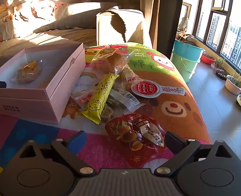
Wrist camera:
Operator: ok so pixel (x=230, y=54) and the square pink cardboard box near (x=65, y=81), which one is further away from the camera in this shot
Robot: Pixel (x=230, y=54) is more distant.
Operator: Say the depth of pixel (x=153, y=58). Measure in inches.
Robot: It's about 15.8 inches away.
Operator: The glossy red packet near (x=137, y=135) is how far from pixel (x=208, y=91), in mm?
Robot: About 1514 millimetres, straight-line.
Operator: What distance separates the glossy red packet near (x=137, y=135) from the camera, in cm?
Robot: 16.8 centimetres.
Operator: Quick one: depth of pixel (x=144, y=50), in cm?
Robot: 45.1 centimetres from the camera.
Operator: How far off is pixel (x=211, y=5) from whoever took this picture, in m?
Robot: Close to 1.911 metres.
